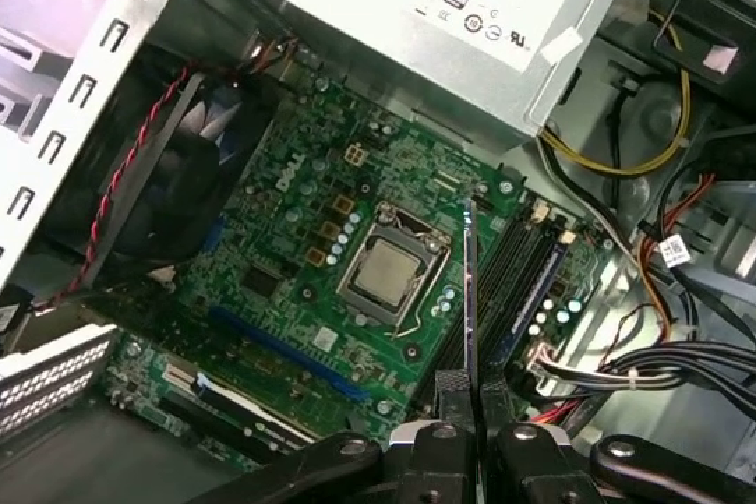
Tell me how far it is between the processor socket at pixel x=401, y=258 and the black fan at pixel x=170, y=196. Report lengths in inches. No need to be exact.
6 in
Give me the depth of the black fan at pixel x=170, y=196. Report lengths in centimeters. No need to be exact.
24 cm
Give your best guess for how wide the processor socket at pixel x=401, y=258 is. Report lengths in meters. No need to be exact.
0.05 m
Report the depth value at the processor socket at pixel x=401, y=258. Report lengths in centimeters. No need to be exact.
34 cm
